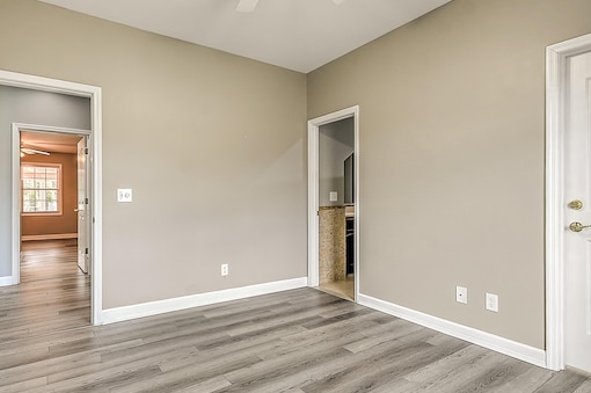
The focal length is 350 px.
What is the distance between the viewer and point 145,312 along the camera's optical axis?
126 inches

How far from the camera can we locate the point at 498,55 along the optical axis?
8.44 feet

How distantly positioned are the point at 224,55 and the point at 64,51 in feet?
4.93

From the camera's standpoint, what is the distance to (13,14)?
259 cm

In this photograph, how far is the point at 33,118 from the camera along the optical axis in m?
4.47

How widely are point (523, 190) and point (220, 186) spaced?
2.66 m

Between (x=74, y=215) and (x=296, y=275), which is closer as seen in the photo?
(x=296, y=275)

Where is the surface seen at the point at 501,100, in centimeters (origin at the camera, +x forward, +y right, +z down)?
(255, 145, -68)

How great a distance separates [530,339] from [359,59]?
283cm

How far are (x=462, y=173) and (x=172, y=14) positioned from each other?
8.97 ft

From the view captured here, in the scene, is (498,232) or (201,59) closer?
(498,232)

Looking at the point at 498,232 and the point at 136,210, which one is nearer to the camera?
the point at 498,232

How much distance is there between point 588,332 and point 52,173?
11.3 metres

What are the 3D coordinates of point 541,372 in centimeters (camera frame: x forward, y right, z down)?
(225, 154, 111)

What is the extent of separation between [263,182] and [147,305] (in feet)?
5.82

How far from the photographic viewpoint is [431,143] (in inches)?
118

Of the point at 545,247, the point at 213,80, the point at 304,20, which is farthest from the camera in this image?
the point at 213,80

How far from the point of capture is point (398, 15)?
3.05 m

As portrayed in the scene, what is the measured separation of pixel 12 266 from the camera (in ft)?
14.2

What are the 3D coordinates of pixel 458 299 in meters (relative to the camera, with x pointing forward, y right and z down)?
(2.82, 1.28, 0.82)

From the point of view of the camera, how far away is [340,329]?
293 cm

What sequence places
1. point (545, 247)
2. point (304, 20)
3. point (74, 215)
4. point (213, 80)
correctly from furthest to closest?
point (74, 215), point (213, 80), point (304, 20), point (545, 247)

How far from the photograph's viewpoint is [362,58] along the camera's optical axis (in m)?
3.63
